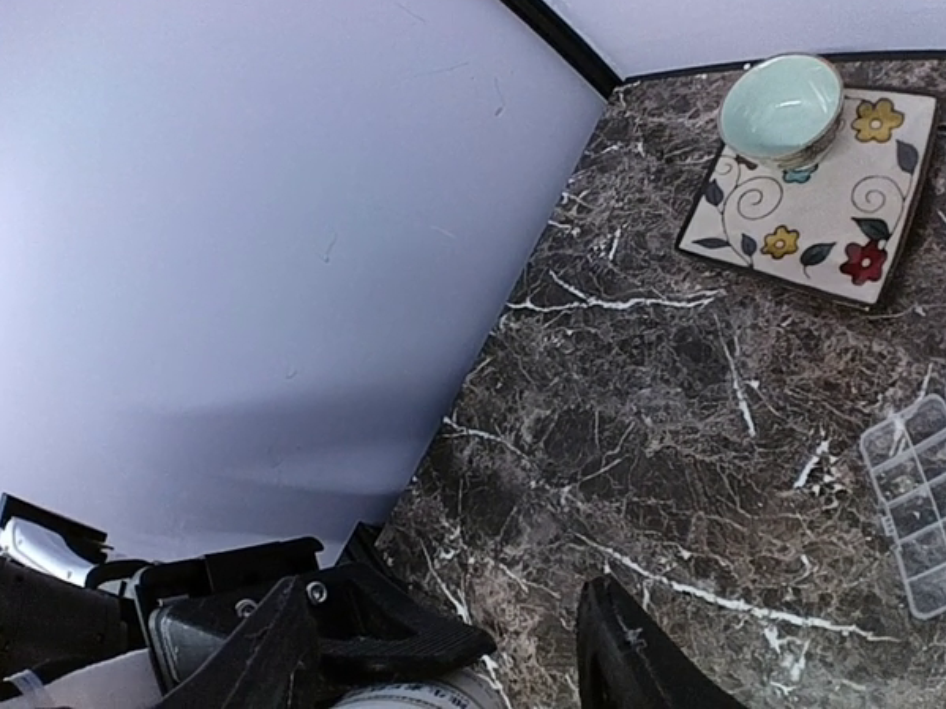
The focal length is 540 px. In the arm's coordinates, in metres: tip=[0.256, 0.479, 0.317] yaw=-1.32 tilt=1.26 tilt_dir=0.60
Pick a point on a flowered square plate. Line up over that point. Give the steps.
Flowered square plate: at (820, 228)
Going straight down, the gripper lands at: (808, 616)
Error right in the picture ≈ 0.110 m
Error up in the picture ≈ 0.269 m
Picture right, in the arm's axes = (cos(yaw), sin(yaw)) = (cos(-1.32), sin(-1.32)) = (0.248, -0.969)
Picture up, in the arm's axes = (-sin(yaw), cos(yaw)) = (0.969, 0.248)
Move = error right × picture right + error up × picture up = 0.110 × (0.248, -0.969) + 0.269 × (0.969, 0.248) = (0.288, -0.040) m
Goal = tip + move = (0.256, 0.479) + (0.288, -0.040) = (0.544, 0.439) m
Length of the move = √(0.288² + (-0.040)²) = 0.291 m
Already lined up (within 0.02 m)? 0.291 ≥ 0.02, so no
